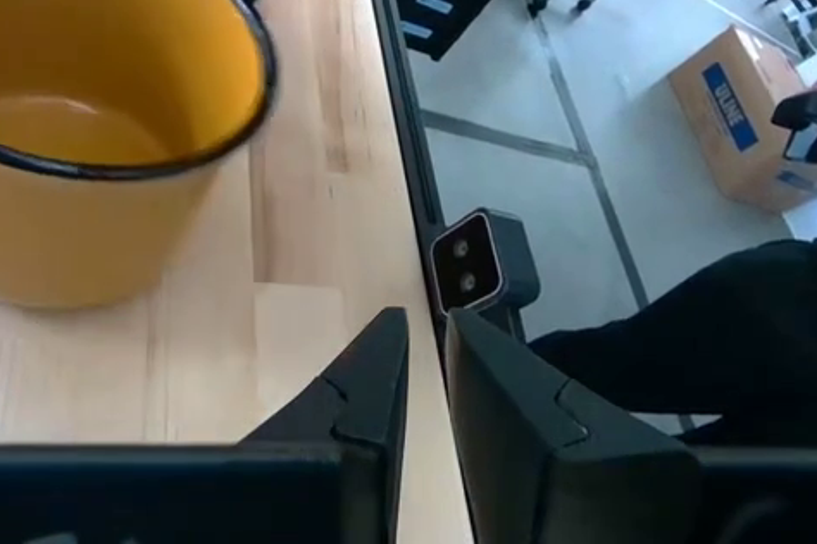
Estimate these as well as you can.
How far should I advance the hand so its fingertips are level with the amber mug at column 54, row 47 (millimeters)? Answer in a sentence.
Along where the gripper points, the separation between its tips and the amber mug at column 54, row 47 is 125 millimeters.

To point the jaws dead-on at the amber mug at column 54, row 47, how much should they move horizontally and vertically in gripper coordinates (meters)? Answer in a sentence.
The alignment correction needed for the amber mug at column 54, row 47 in the tool frame is 0.136 meters left and 0.052 meters up.

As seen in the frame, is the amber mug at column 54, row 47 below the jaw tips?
No.

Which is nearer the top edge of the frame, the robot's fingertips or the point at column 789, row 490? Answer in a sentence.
The robot's fingertips are closer to the top edge than the point at column 789, row 490.

